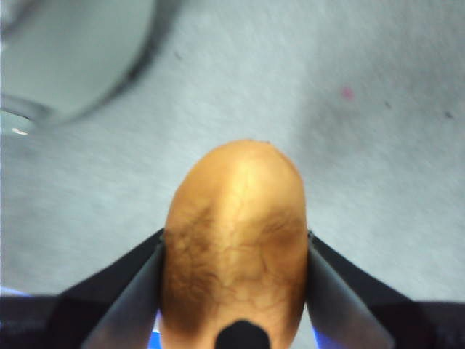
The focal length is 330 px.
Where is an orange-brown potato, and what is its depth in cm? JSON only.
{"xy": [236, 225], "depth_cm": 9.1}
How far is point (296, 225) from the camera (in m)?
0.102
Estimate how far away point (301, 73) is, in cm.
30.5
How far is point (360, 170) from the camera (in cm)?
29.9
